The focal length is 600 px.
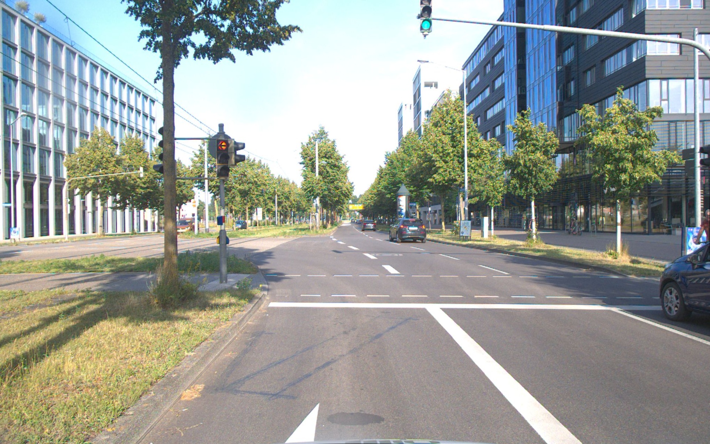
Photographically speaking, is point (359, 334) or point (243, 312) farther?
point (243, 312)

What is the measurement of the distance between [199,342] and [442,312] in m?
4.49

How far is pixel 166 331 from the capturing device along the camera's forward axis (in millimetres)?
7107

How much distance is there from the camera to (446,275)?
52.0 feet

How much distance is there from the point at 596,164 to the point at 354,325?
1419 centimetres

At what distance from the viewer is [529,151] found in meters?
27.1

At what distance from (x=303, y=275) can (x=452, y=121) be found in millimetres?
31509

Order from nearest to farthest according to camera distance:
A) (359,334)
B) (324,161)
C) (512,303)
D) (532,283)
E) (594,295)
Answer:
1. (359,334)
2. (512,303)
3. (594,295)
4. (532,283)
5. (324,161)

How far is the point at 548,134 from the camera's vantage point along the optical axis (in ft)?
92.6

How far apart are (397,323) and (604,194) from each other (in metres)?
14.0

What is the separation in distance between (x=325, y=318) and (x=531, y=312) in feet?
11.3

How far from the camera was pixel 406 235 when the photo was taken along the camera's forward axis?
35.6 metres

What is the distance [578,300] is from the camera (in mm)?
11371

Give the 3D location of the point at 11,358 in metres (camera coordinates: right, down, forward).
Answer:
(-3.49, 1.34, 5.97)

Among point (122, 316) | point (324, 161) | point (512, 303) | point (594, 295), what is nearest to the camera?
point (122, 316)

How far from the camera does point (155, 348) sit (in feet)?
20.4

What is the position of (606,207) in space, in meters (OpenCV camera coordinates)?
(21.26, -0.89, 51.64)

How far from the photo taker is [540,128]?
28521 millimetres

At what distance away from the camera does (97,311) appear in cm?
909

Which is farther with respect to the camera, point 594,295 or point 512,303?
point 594,295

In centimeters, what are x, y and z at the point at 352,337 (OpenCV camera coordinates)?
(-11, 145, 761)

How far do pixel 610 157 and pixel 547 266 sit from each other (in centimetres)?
401

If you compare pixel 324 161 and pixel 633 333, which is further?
pixel 324 161
